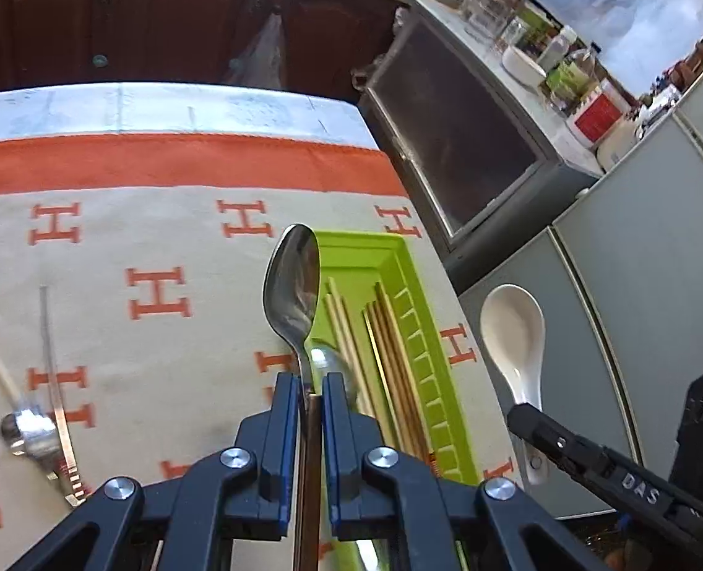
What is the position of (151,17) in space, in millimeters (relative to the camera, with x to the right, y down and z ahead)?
(-447, -632, 632)

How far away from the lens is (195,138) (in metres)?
0.355

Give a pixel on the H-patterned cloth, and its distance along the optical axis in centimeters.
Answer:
(161,237), 28.9 centimeters

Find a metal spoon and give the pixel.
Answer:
(294, 287)

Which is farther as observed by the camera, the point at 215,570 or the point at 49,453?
the point at 49,453

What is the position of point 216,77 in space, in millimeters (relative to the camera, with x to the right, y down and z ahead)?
(-350, -562, 868)

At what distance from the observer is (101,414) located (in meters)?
0.207

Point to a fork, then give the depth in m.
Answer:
[25,429], 0.160 m

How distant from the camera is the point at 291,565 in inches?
8.44

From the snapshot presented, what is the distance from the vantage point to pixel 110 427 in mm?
206

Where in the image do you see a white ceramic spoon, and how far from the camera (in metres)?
(513, 324), 0.240 metres

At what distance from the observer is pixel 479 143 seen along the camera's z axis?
73.3cm

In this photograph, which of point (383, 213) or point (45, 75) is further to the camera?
point (45, 75)

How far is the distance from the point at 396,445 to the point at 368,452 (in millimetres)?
229

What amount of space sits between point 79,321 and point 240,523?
0.790 ft

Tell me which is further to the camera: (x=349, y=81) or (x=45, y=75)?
(x=349, y=81)

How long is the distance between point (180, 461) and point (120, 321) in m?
0.111

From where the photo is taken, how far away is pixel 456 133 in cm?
78.4

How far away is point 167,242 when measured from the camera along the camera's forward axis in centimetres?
28.9

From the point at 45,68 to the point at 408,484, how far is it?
1076 millimetres

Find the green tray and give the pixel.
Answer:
(421, 336)

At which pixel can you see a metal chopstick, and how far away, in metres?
[52,361], 0.203 metres

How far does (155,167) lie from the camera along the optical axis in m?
0.317
